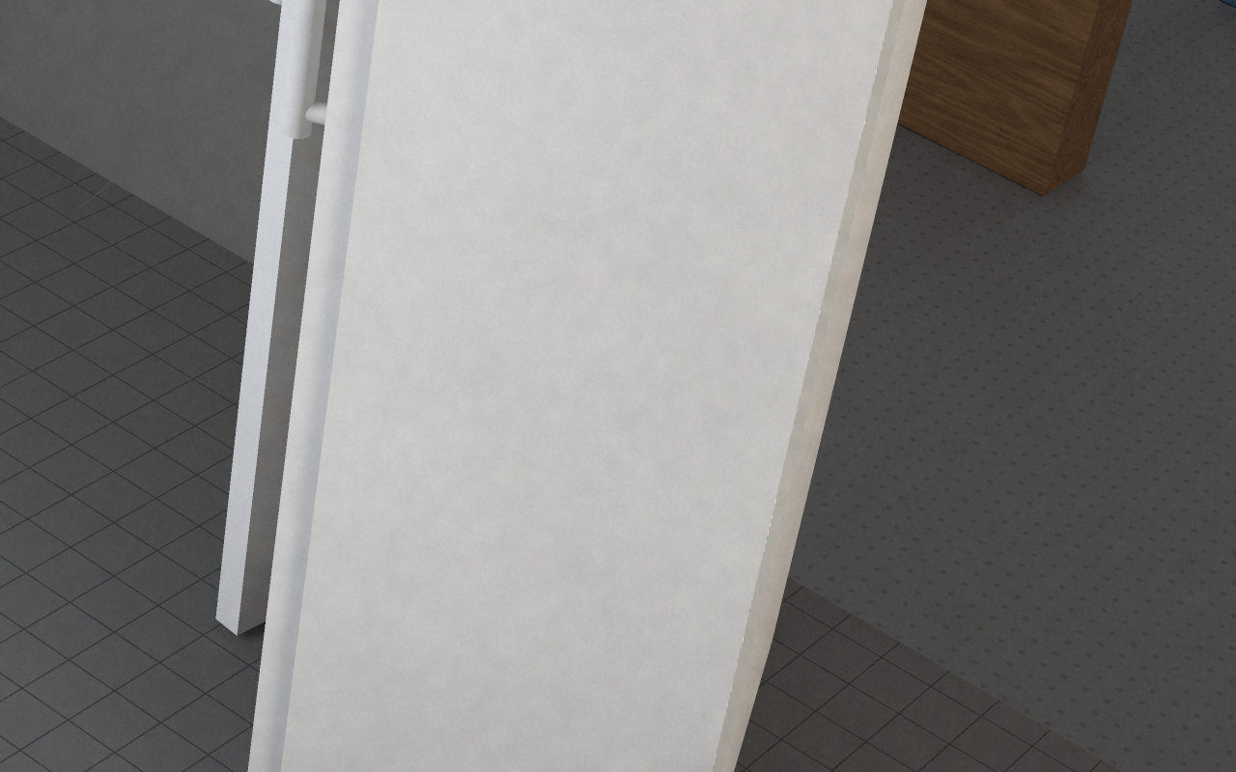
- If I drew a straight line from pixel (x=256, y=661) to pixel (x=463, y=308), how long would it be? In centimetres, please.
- Approximately 32.5 cm.
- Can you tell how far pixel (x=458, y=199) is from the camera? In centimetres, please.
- Approximately 101.5 cm.
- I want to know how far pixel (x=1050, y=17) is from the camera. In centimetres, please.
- Approximately 332.0 cm.
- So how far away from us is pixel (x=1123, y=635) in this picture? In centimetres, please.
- Approximately 278.7 cm.
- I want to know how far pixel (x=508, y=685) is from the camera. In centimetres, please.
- Approximately 112.2 cm.
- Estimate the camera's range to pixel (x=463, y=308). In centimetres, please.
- Approximately 103.8 cm.
